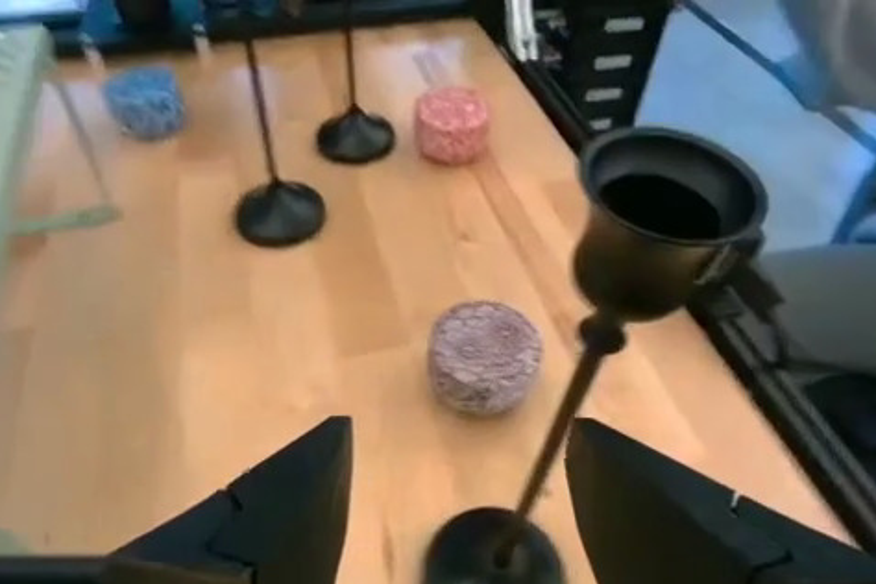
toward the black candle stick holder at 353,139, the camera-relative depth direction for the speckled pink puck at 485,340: farther
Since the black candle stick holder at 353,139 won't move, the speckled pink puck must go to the left in the image to meet it.
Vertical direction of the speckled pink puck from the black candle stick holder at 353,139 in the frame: down
